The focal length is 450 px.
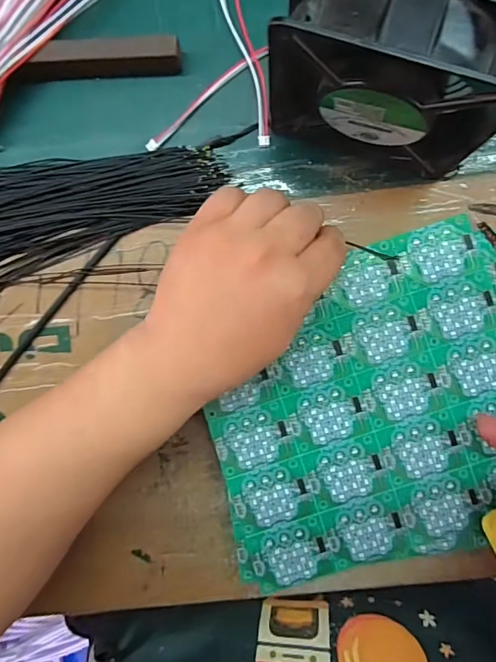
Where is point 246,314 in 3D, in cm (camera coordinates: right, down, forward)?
(-0.1, -0.8, 22.0)

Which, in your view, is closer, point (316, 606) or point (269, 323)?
point (269, 323)

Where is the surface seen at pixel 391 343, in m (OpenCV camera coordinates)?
(0.092, 0.007, 0.292)

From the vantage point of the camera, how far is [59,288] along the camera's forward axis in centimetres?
31.4

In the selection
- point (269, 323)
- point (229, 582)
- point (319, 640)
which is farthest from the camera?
point (229, 582)

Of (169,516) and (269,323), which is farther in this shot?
(169,516)

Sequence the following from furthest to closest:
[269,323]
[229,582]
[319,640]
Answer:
1. [229,582]
2. [319,640]
3. [269,323]

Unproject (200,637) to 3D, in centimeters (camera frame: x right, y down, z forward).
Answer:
(-3.0, 19.1, 30.4)

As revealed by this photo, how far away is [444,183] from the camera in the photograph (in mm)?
296

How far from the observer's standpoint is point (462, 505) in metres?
0.295

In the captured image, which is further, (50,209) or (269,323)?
(50,209)

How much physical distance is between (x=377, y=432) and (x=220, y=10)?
0.308m

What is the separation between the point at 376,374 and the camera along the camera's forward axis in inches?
11.55

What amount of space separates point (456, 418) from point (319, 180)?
0.179 meters

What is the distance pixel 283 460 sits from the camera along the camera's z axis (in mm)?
299

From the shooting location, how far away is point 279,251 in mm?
223

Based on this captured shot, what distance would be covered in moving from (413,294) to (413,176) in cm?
8.2

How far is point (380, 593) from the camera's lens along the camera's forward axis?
317mm

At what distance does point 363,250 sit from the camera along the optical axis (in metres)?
0.290

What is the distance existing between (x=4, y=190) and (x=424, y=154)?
0.280m

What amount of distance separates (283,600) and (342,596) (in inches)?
1.54

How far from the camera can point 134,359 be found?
0.238 meters

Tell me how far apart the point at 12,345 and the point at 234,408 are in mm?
162
